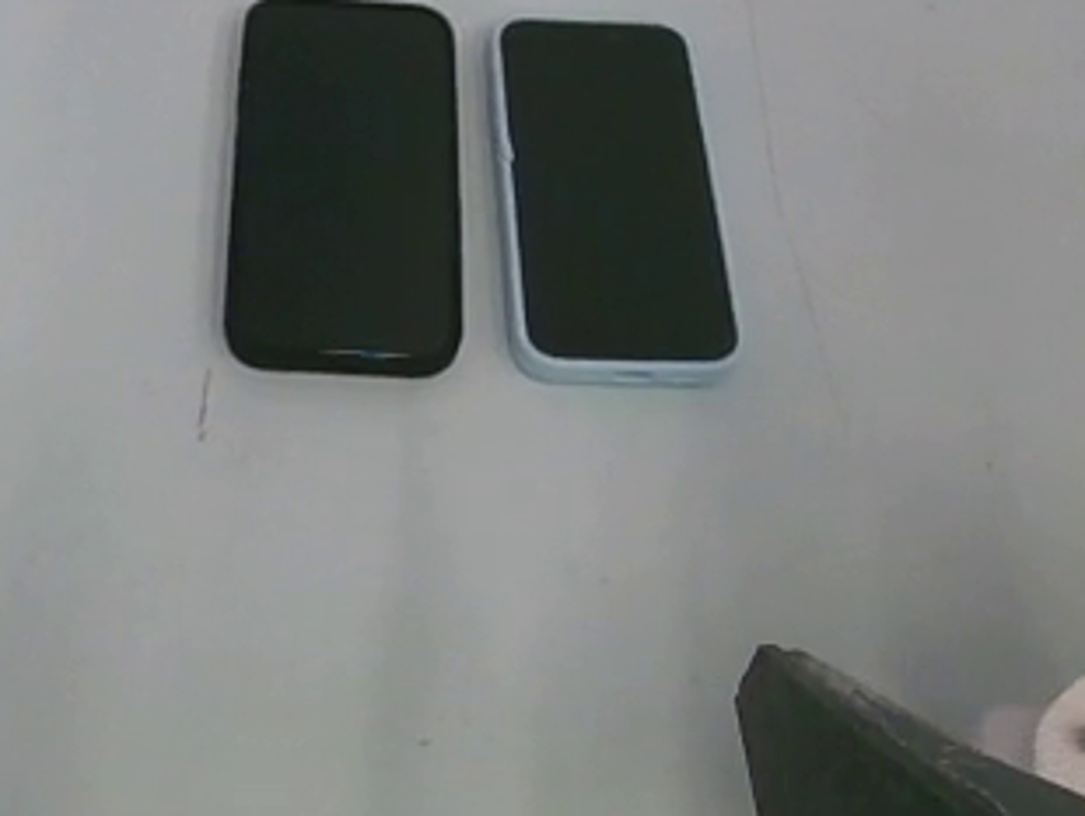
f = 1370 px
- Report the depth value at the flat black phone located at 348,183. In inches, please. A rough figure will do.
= 18
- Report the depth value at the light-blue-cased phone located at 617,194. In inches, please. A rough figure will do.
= 18
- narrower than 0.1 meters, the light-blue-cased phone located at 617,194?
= Yep
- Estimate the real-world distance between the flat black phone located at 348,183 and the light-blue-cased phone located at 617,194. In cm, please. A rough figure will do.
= 9
